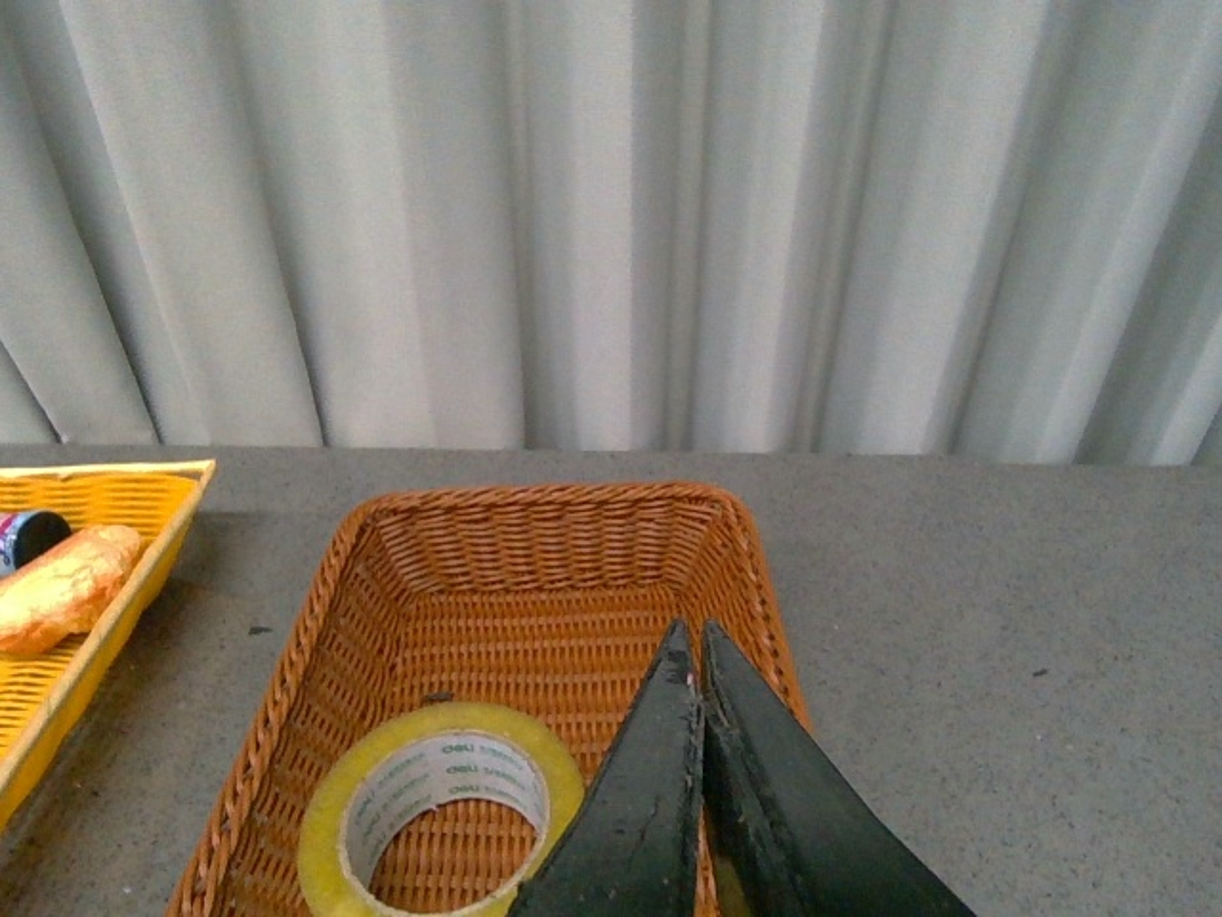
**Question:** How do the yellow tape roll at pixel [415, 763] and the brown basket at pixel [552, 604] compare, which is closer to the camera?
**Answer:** The yellow tape roll.

